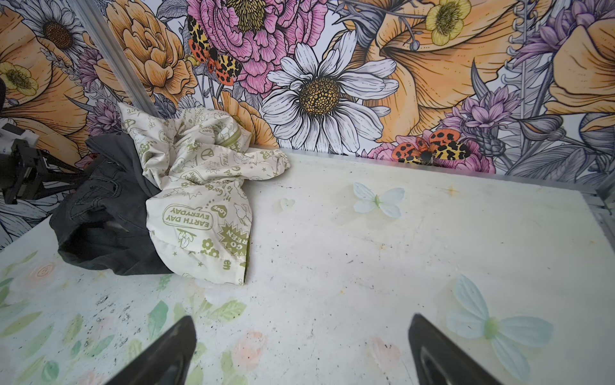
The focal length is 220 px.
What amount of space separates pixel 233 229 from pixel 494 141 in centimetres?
53.5

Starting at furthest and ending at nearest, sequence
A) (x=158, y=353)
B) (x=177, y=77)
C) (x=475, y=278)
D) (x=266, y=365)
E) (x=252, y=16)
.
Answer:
1. (x=177, y=77)
2. (x=252, y=16)
3. (x=475, y=278)
4. (x=266, y=365)
5. (x=158, y=353)

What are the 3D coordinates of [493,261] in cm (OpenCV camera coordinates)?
(29.1, 8.2, 32.5)

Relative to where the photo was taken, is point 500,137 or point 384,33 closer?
point 384,33

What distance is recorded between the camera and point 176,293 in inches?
14.21

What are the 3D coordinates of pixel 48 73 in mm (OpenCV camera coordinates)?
(-639, -309, 545)

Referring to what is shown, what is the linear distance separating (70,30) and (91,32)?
0.044 meters

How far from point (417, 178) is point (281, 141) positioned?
37.7 centimetres

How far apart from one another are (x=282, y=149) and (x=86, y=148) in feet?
1.903

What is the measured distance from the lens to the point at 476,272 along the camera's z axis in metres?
0.318

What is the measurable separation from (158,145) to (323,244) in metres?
0.387

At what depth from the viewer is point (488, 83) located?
37.3 cm

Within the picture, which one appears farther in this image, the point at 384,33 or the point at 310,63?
the point at 310,63

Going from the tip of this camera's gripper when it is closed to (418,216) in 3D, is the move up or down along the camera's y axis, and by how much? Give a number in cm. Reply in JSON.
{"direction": "up", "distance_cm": 2.7}

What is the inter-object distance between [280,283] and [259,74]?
0.458m

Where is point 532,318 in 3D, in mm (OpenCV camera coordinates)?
(293, 136, 272)

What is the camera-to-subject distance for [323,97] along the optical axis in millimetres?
503

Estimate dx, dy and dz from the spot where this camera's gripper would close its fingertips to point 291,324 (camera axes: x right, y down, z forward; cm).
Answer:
(-1.3, 11.1, 21.1)

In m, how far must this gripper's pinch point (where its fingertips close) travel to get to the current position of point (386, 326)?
0.248

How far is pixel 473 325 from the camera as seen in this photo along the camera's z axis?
0.901ft

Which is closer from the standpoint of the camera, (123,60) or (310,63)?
(310,63)

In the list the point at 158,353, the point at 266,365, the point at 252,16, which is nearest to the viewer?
the point at 158,353

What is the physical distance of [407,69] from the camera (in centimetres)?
40.5

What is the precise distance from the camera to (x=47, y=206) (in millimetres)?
584

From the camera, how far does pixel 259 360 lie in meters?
0.282

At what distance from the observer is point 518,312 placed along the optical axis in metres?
0.278

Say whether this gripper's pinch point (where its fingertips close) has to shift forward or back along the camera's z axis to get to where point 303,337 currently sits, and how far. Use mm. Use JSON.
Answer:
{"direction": "forward", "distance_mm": 198}
